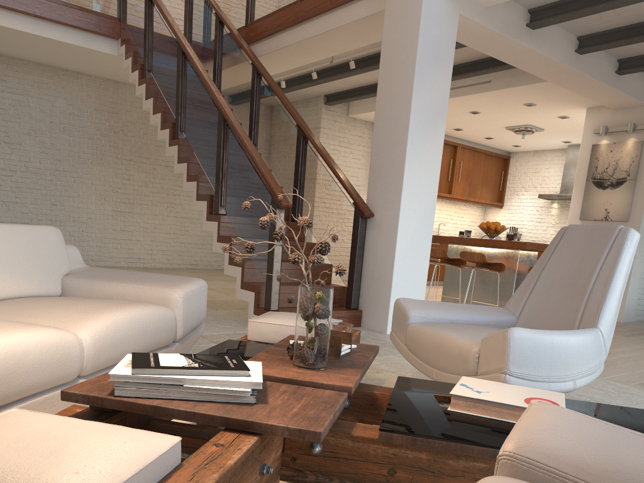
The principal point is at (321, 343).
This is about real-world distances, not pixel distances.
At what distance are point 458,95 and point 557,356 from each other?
6.38 m

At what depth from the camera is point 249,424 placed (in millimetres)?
1321

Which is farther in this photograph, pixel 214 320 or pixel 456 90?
pixel 456 90

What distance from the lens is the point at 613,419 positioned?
1.73 metres

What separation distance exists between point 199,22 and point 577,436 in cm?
796

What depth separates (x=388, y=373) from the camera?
349 cm

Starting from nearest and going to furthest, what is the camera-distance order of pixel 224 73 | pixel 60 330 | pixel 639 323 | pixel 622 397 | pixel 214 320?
1. pixel 60 330
2. pixel 622 397
3. pixel 214 320
4. pixel 224 73
5. pixel 639 323

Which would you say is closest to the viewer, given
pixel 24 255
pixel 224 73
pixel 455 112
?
pixel 24 255

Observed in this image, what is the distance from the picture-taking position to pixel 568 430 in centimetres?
105

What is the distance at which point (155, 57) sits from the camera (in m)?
6.29

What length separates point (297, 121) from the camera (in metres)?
5.61

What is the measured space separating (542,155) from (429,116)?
24.4ft

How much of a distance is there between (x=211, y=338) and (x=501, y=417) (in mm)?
2842

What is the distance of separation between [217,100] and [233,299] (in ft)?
7.05

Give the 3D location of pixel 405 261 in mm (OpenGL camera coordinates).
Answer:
(737, 728, -4848)

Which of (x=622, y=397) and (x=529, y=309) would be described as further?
(x=622, y=397)

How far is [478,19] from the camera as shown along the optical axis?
4778mm

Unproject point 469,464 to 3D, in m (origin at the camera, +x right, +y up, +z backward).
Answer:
(0.39, -0.32, -1.45)

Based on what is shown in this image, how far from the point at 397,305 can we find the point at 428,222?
85.8 inches

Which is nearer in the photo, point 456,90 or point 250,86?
point 250,86

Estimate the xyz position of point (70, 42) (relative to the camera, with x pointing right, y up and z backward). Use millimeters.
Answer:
(-3116, 3727, -6784)

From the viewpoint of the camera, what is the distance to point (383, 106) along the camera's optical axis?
477cm

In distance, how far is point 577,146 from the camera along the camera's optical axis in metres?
10.1
